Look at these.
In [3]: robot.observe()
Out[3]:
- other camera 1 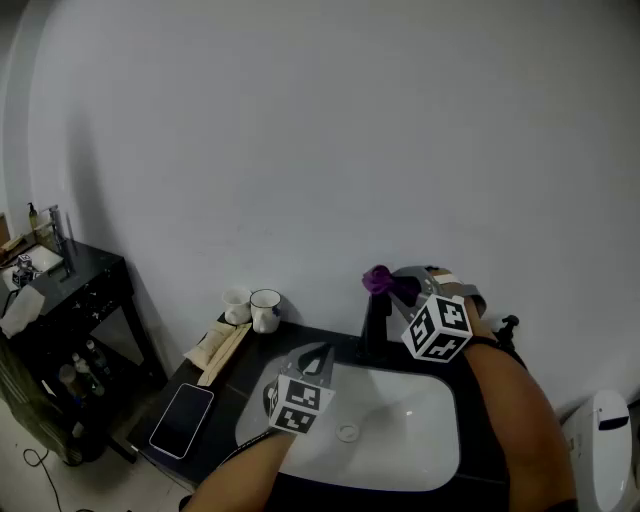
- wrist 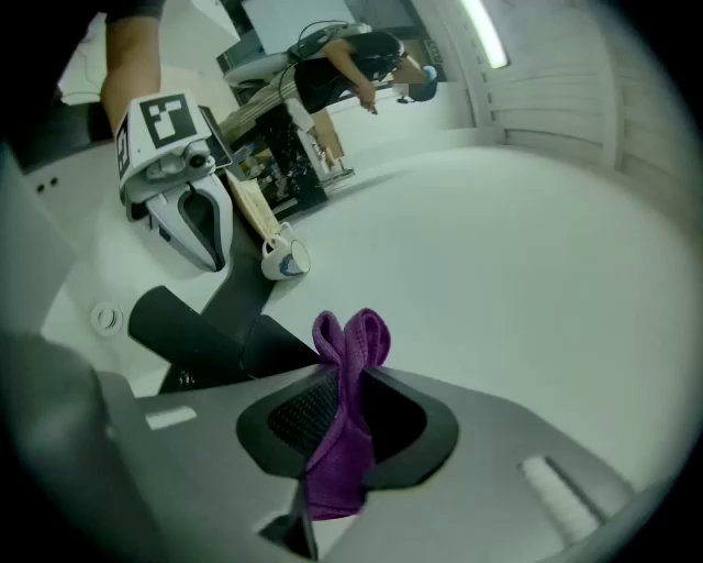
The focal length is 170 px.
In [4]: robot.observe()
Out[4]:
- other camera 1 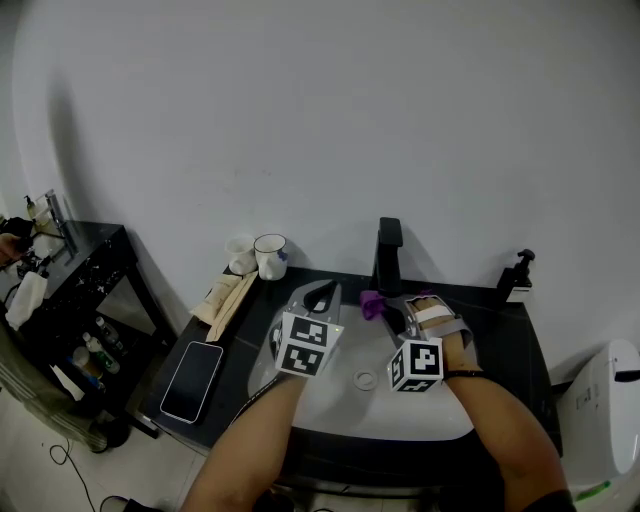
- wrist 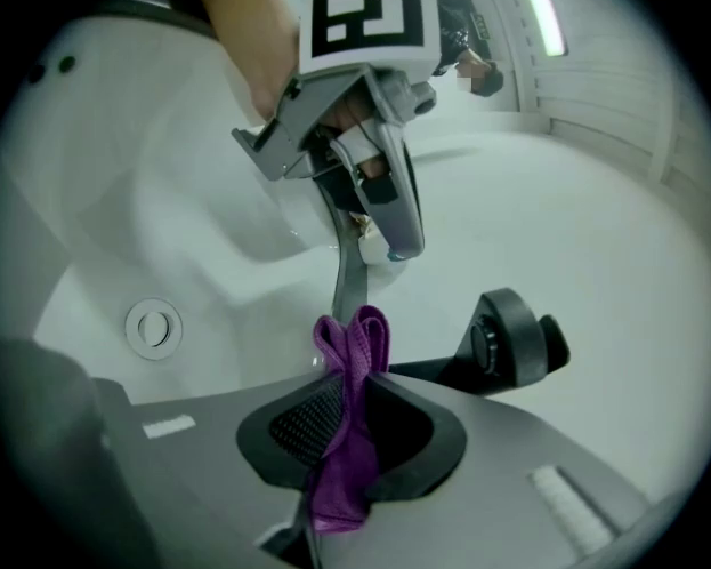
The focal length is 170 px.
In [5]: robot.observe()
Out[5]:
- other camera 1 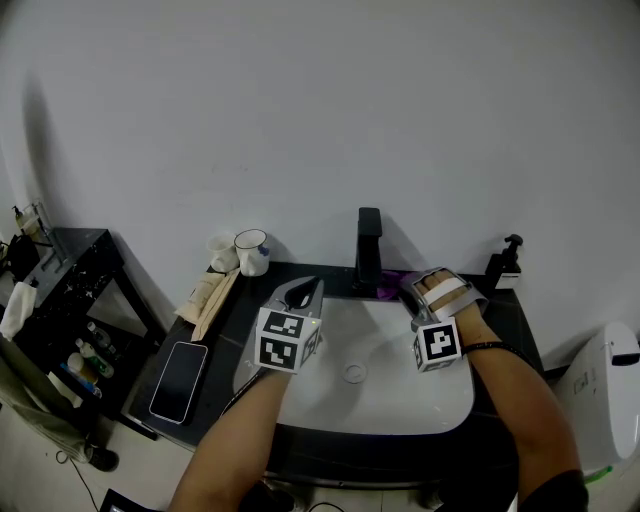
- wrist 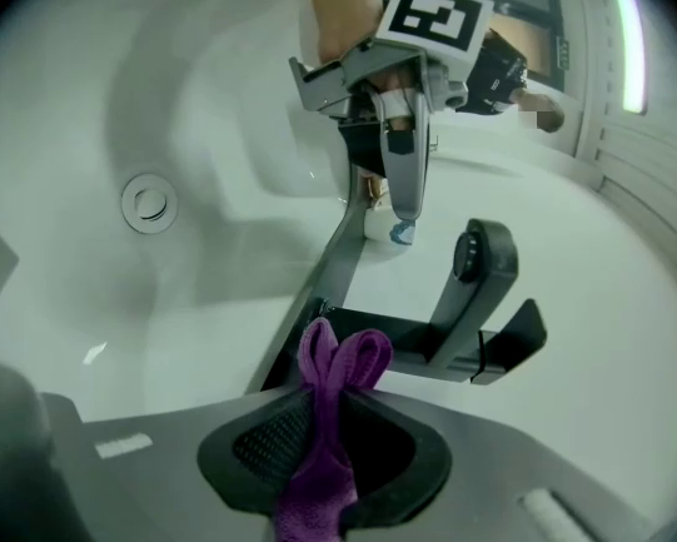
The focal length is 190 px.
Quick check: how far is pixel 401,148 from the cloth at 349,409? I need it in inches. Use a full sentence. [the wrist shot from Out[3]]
The actual distance between pixel 401,148 and the cloth at 349,409 is close to 80.8 in.
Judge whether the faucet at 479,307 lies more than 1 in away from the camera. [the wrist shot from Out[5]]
Yep
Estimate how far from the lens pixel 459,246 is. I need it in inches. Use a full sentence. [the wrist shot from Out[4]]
The camera sees pixel 459,246 at a depth of 12.6 in.
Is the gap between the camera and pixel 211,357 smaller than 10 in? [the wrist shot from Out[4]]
Yep
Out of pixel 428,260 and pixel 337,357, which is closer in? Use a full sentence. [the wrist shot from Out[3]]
Weighing pixel 428,260 against pixel 337,357 for camera distance, the nearer is pixel 337,357.
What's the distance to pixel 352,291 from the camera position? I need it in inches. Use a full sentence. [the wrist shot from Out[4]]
The z-distance from the camera to pixel 352,291 is 9.5 in.
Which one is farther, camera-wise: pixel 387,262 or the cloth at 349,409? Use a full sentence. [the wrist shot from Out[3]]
Comparing pixel 387,262 with the cloth at 349,409, the object at greater depth is pixel 387,262.
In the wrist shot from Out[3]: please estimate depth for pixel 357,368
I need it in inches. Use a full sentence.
The z-distance from the camera to pixel 357,368 is 4.1 in.
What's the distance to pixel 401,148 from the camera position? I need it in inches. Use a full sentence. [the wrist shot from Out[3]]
Measured from the camera, pixel 401,148 is 56.8 in away.
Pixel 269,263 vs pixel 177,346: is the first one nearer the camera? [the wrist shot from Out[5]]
Nope
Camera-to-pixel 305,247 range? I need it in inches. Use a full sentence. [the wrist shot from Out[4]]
Along the camera's viewing axis, pixel 305,247 is 10.3 in out.
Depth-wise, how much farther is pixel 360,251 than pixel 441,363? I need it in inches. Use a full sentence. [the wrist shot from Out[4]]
The additional distance from the camera to pixel 360,251, beyond pixel 441,363, is 7.8 in.
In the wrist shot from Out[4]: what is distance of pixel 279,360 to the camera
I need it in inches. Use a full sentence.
Judging by eye, pixel 279,360 is 6.2 in from the camera.
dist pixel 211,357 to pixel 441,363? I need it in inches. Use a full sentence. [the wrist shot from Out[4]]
The real-world distance between pixel 211,357 and pixel 441,363 is approximately 9.1 in.
